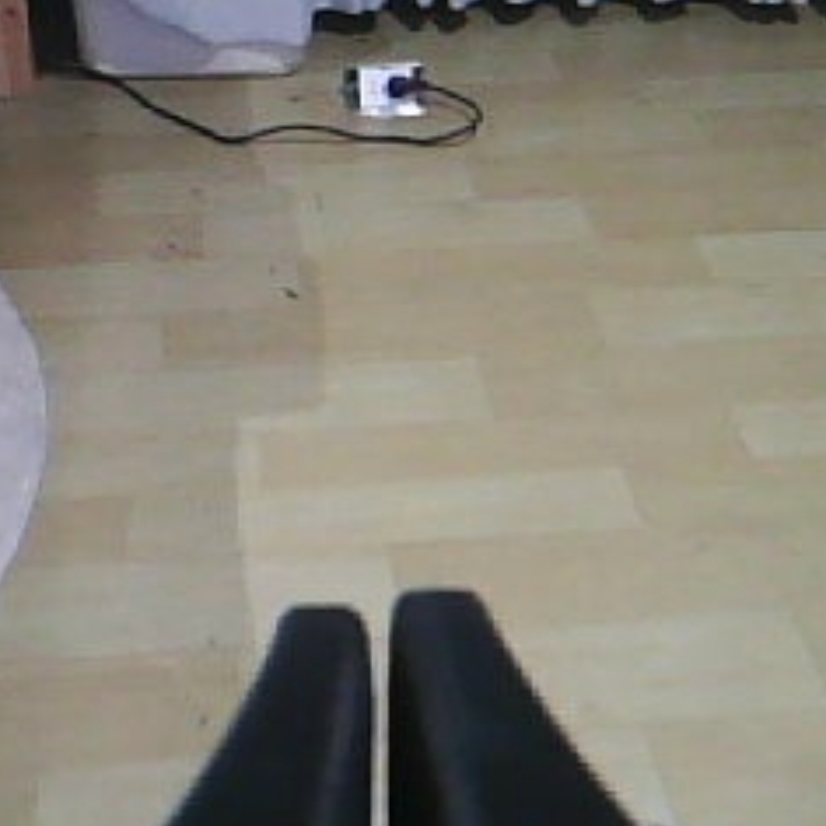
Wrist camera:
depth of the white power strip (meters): 2.37
